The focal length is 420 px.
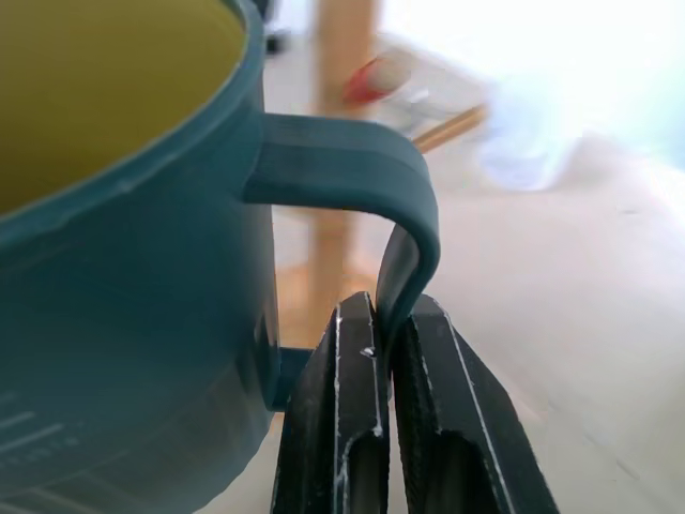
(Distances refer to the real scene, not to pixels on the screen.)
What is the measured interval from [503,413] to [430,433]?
0.037ft

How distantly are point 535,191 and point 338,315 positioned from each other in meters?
0.42

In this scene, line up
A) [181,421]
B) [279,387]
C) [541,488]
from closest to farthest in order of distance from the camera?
[541,488], [181,421], [279,387]

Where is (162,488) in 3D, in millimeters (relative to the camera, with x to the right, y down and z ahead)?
(-38, 50, 91)

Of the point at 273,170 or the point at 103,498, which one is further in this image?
the point at 103,498

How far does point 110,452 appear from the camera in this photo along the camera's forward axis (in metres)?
0.07

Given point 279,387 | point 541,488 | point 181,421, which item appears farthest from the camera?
point 279,387

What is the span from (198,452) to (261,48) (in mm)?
81

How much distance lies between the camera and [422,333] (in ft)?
0.24

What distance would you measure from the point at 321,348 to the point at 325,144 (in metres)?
0.03

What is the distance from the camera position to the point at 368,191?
2.41 inches

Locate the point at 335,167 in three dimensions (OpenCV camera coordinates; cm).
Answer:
(0.0, -1.3, 6.2)

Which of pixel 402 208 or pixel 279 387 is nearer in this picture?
pixel 402 208

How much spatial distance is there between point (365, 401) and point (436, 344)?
16mm

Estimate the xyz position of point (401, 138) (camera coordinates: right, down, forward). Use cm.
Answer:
(1.1, -2.0, 7.1)

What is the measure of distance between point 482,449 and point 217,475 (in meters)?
0.08

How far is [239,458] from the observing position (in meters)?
0.11

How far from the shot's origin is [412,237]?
0.214 feet

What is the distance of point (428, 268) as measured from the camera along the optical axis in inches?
2.65

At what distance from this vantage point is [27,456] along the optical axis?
0.06m

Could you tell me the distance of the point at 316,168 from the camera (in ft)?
0.20

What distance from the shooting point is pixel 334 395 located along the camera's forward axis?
0.06m

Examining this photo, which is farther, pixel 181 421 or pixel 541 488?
pixel 181 421
